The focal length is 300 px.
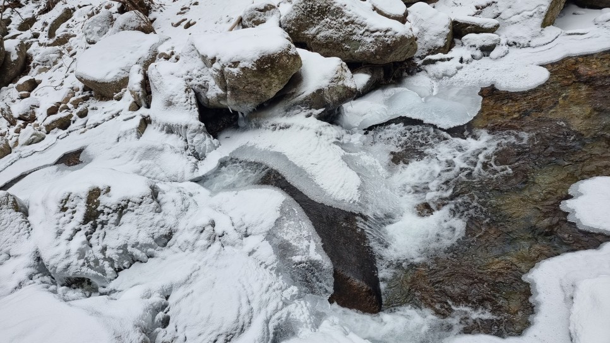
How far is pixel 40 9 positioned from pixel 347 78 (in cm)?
998

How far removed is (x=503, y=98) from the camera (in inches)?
199

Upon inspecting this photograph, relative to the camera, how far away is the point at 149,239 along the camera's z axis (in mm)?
3160

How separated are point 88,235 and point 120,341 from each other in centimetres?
144

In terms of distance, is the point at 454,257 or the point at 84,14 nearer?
the point at 454,257

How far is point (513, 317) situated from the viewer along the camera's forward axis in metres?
2.54

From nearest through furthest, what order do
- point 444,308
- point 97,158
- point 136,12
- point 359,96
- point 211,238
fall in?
point 444,308
point 211,238
point 97,158
point 359,96
point 136,12

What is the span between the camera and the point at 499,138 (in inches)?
171

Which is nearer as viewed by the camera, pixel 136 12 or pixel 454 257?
pixel 454 257

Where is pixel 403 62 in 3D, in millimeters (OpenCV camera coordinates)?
(2046, -2269, 6305)

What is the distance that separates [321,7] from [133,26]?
4722 mm

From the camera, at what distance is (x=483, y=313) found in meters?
2.63

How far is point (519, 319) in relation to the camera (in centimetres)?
251

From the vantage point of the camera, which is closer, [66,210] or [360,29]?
[66,210]

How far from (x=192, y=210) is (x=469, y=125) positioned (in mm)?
4247

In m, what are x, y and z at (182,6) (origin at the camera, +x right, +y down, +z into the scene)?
(-3.22, -4.33, 7.93)

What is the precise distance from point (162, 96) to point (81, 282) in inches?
126

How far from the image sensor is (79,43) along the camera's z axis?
7805 millimetres

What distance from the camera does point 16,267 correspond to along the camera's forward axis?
112 inches

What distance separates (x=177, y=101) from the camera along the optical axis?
5.03m

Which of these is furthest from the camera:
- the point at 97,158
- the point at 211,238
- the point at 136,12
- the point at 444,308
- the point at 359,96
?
the point at 136,12

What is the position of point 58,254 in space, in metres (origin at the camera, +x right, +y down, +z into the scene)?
(-2.37, 0.80, 2.91)

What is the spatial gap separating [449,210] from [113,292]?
3647mm
